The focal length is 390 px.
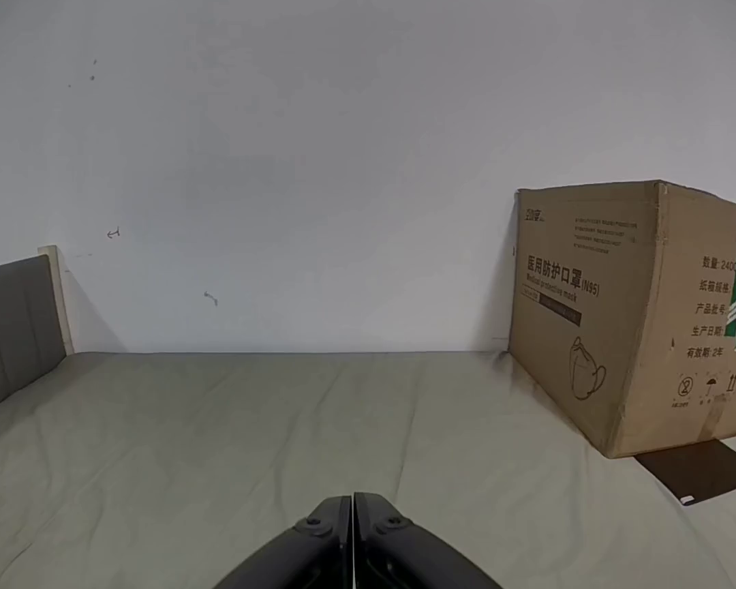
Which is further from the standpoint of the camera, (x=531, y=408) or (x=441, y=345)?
(x=441, y=345)

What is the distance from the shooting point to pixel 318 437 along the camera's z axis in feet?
2.245

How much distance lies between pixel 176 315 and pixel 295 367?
0.444m

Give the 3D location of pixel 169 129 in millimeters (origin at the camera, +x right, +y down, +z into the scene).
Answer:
(-592, -509, 1012)

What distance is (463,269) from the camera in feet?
3.719

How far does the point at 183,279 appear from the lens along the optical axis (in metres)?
1.109

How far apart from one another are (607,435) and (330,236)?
85.8 cm

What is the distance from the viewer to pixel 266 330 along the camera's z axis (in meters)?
1.150

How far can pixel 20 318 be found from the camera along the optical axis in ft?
2.807

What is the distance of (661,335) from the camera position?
53.9 centimetres

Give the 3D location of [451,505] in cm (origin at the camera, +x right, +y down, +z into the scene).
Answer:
(12.4, 30.5, 50.0)

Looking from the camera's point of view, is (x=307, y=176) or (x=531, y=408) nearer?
(x=531, y=408)

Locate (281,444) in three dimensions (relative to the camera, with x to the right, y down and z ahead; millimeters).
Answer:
(-158, 270, 653)

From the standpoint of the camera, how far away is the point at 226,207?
1.071 m

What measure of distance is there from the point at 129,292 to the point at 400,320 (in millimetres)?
879

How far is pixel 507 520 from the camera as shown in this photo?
0.461m

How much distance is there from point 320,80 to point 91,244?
891 millimetres

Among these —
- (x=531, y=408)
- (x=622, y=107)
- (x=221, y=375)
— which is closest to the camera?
(x=531, y=408)

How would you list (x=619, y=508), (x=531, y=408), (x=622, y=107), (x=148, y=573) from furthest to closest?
(x=622, y=107), (x=531, y=408), (x=619, y=508), (x=148, y=573)

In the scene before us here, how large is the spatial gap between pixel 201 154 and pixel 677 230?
116.4 centimetres

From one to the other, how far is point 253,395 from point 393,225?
60.3 centimetres

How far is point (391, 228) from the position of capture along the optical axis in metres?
1.102

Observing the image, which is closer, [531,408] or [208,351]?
[531,408]
